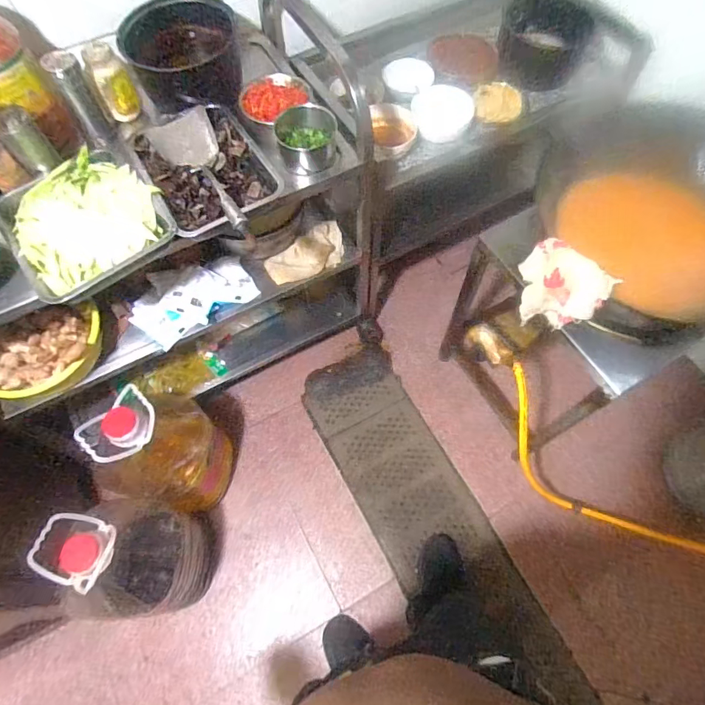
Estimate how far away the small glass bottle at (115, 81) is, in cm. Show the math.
Edges: (92, 41), (134, 121)
Real size ~ 18.1 cm
Apparent size = sqrt((134 - 92)**2 + (121 - 41)**2) = 90 px
Focal length ~ 460 px
Depth = focal length * real size / apparent size = 460 * 18.1 / 90 = 92.5 cm
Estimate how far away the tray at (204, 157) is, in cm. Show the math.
Edges: (188, 109), (252, 234)
Real size ~ 26.3 cm
Apparent size = sqrt((252 - 188)**2 + (234 - 109)**2) = 140 px
Depth = focal length * real size / apparent size = 460 * 26.3 / 140 = 86.4 cm
